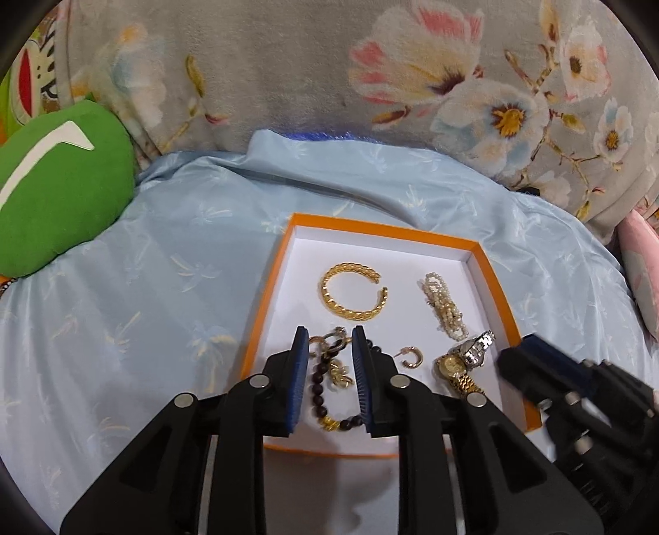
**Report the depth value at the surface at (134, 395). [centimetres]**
roughly 12.4 cm

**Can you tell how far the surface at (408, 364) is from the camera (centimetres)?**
roughly 17.4 cm

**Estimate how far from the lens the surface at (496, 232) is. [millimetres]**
roughly 288 mm

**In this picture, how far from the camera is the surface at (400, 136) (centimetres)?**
roughly 34.1 cm

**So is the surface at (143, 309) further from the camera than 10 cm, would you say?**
yes

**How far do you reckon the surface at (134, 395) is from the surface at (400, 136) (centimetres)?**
roughly 44.2 cm

